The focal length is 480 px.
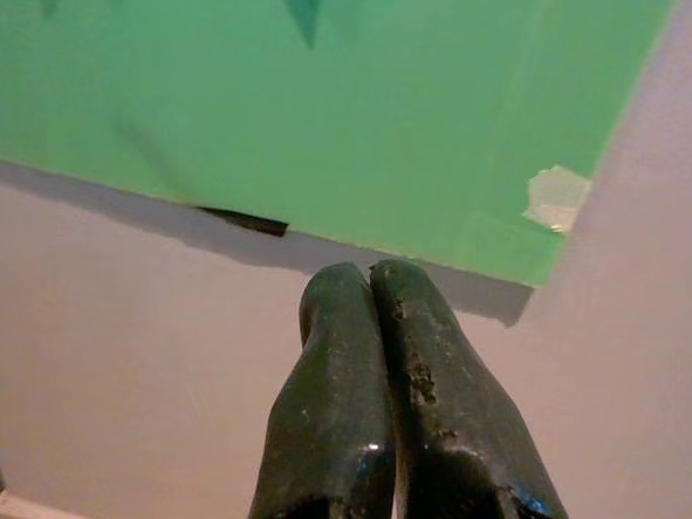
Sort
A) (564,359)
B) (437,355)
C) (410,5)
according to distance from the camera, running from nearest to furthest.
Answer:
(437,355)
(410,5)
(564,359)

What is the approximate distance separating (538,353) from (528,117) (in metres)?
0.228

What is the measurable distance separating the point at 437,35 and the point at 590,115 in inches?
4.95

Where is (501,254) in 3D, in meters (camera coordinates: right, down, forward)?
(0.132, -0.004, 0.405)

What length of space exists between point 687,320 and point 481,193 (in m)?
0.228

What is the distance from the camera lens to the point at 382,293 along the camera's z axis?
0.083 m

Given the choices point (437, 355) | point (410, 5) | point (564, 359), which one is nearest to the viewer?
point (437, 355)

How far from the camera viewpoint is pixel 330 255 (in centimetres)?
44.1

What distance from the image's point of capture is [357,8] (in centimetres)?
33.9

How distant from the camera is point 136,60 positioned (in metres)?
0.380

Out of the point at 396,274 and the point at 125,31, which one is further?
the point at 125,31

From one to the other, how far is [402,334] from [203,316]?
46.3 centimetres

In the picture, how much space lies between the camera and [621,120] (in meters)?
0.356

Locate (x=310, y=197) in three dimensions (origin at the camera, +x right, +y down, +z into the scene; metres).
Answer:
(-0.030, -0.054, 0.410)

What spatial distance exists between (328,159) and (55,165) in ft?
0.857

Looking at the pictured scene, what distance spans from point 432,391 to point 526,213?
35.5cm

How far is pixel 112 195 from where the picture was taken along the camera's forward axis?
44.9 centimetres

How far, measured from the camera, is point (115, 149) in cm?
41.9

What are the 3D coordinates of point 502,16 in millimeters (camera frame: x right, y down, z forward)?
(108, -167, 326)

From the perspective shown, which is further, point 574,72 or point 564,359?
point 564,359

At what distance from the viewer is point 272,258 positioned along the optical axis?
0.455m

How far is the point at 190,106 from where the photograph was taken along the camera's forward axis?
0.390m
